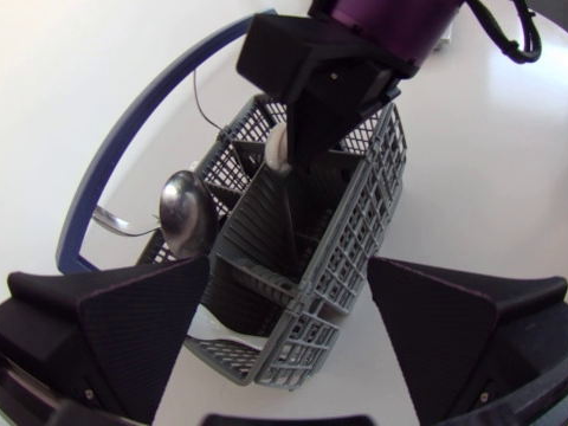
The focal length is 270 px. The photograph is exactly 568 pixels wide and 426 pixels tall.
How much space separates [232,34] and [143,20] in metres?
0.648

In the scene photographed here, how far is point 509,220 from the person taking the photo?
19.2cm

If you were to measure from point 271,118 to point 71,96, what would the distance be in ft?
1.810

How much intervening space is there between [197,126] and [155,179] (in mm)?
150

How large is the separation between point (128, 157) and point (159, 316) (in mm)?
684

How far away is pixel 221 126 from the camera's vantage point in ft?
1.647

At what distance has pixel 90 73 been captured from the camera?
0.458 m

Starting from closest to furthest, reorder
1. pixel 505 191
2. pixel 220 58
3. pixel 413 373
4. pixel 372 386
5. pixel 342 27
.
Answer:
pixel 413 373
pixel 342 27
pixel 372 386
pixel 505 191
pixel 220 58

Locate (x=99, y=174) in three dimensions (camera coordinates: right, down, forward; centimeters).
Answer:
(-8.3, -1.6, 9.9)

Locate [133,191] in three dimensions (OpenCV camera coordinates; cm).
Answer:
(-34.4, -4.5, 54.2)

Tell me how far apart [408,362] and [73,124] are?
2.370 ft

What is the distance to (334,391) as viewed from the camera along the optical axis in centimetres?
19.5

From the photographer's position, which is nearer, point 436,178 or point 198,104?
point 436,178

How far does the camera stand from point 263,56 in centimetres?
6.4

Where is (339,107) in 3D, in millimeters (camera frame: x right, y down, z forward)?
(23, -43, 102)

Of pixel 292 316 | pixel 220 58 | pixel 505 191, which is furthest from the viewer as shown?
pixel 220 58

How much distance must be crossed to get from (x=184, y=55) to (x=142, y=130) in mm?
612

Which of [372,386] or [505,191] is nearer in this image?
[372,386]

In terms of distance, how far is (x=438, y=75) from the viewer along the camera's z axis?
32.2cm

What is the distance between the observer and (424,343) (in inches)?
2.56

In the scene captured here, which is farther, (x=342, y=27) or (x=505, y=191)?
(x=505, y=191)

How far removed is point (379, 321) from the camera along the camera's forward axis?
0.697 feet

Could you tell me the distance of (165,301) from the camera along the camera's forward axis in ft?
0.230
